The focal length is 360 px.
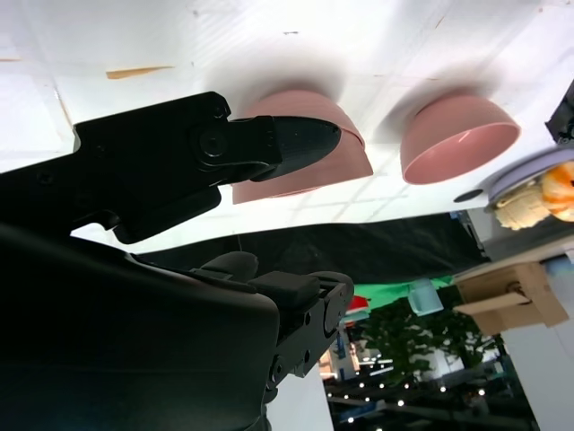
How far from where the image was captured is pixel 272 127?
0.099m

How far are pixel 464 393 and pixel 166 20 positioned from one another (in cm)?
574.1

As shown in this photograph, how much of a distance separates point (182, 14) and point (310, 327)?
0.203 m

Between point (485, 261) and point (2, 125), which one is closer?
point (2, 125)

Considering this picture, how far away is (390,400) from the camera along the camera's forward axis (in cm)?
507.7

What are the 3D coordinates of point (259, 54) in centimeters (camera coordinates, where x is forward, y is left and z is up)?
(26.0, 2.2, 12.1)

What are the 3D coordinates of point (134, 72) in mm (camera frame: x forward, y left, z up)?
(248, 109, 103)

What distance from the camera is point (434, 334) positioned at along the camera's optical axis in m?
4.021

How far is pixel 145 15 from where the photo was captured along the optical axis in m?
0.211

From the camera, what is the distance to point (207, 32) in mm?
232

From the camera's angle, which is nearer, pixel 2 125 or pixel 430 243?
pixel 2 125

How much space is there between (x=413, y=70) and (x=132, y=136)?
0.303 meters

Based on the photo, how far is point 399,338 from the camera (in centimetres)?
400.5

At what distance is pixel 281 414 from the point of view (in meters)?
2.023

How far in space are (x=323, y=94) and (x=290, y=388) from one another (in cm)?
207.9

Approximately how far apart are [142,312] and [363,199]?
56.1cm

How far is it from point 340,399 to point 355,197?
17.495 ft

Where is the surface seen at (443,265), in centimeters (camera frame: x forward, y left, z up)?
(103.6, -45.3, -13.9)

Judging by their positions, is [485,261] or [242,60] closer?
[242,60]

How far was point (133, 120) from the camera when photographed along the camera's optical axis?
0.078 meters

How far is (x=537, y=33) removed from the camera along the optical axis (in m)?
0.310

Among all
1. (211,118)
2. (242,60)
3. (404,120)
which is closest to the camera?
(211,118)

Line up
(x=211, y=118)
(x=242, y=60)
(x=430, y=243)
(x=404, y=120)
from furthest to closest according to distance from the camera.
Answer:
(x=430, y=243)
(x=404, y=120)
(x=242, y=60)
(x=211, y=118)
